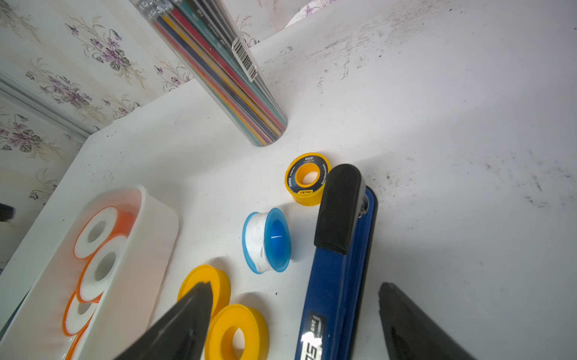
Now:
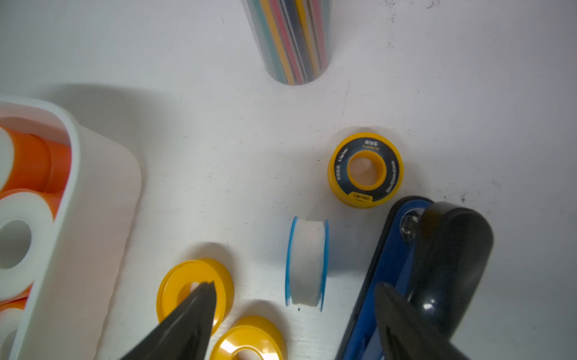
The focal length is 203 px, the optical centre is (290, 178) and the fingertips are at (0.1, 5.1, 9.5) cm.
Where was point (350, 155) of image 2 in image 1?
[296, 169]
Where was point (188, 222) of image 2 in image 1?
[204, 247]
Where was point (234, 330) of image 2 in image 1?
[222, 313]
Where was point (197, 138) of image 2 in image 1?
[212, 193]
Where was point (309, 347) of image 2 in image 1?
[285, 325]
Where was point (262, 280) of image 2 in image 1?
[250, 276]
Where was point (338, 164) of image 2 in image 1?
[290, 177]
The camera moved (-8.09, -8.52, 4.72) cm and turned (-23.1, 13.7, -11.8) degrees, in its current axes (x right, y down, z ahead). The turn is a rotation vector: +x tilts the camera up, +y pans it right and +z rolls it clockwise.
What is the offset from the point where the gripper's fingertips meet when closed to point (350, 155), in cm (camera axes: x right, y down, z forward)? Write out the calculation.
Same point in image 1: (296, 169)
Lens distortion: small
With the camera's turn undone = (296, 169) rotated by (23.1, -13.7, 11.8) degrees = (256, 76)
Disparity in x = 256 − 350 = -94 px
Pixels from centre = 256 − 290 = -34 px
Depth = (focal length × move right − pixels from centre × move ahead) / disparity = (203 × (-8.09) − (-34) × 4.72) / (-94) = (-1642.27 − (-160.48)) / (-94) = -1481.79 / (-94) = 15.8 cm
Right of the camera = (x − centre x) × depth / focal length = (350 − 290) × 15.8 / 203 = 4.7 cm
Down from the camera = (y − centre y) × depth / focal length = (155 − 178) × 15.8 / 203 = -1.8 cm
From the fingertips = (right, down, depth) − fingertips = (4.7, -1.8, 15.8) − (0.1, 5.1, 9.5) = (4.6, -6.9, 6.3) cm
Would closing now pinch that exact spot? no
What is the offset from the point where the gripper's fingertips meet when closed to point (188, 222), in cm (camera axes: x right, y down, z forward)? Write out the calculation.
Same point in image 1: (204, 247)
Lens distortion: small
With the camera's turn undone = (204, 247) rotated by (23.1, -13.7, 11.8) degrees = (138, 140)
Disparity in y = 140 − 222 = -82 px
Pixels from centre = 140 − 178 = -38 px
Depth = (focal length × move down − pixels from centre × move ahead) / disparity = (203 × (-8.52) − (-38) × 4.72) / (-82) = (-1729.56 − (-179.36)) / (-82) = -1550.2 / (-82) = 18.9 cm
Right of the camera ≈ -9.5 cm
Down from the camera ≈ 3.8 cm
From the fingertips = (right, down, depth) − fingertips = (-9.5, 3.8, 18.9) − (0.1, 5.1, 9.5) = (-9.6, -1.3, 9.4) cm
Would closing now pinch that exact spot? no
